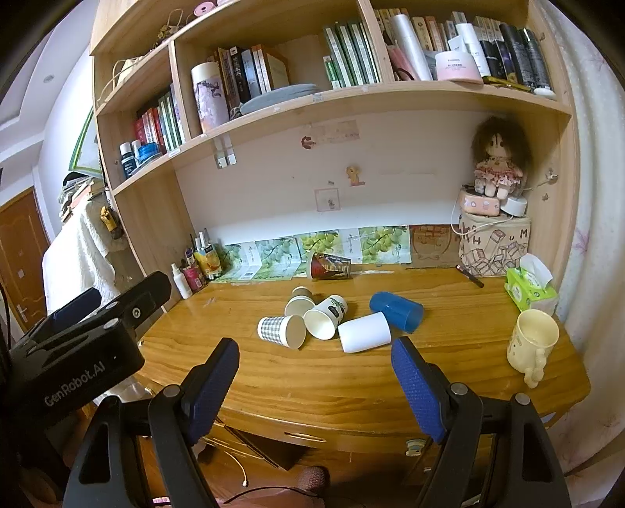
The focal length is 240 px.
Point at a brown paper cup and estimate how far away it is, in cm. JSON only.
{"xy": [300, 300], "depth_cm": 51.7}
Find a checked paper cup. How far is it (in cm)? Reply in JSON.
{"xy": [282, 330], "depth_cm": 44.9}
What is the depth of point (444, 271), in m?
0.601
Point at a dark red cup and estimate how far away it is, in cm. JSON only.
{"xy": [329, 266], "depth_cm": 64.4}
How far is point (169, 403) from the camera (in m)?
0.065
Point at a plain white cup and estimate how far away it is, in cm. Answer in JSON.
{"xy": [364, 332], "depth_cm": 41.6}
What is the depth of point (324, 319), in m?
0.463
